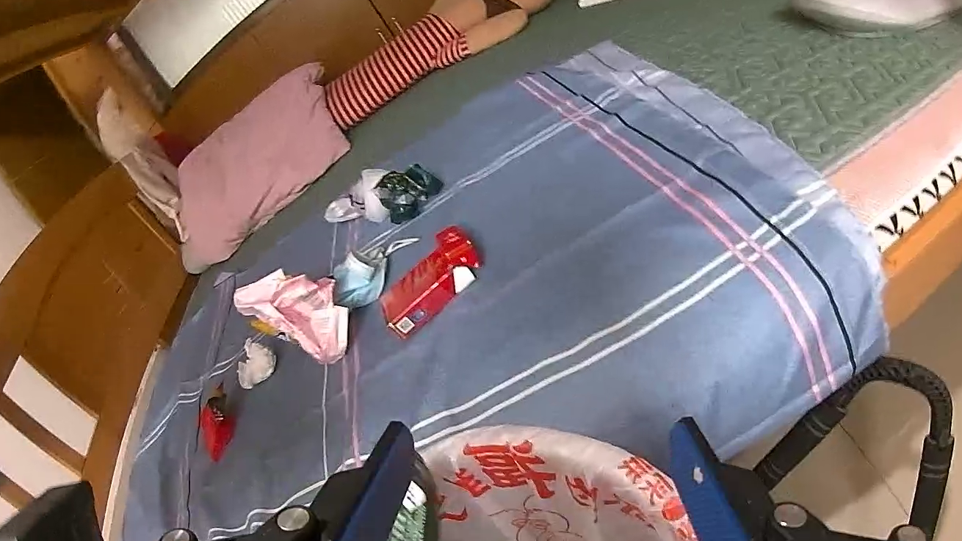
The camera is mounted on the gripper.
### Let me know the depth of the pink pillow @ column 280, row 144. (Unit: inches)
35.7

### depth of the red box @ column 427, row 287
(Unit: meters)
0.376

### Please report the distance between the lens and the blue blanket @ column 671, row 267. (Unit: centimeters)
30.7

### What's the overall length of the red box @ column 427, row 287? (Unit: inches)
4.0

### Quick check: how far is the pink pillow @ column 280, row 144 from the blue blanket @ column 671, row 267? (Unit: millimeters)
1020

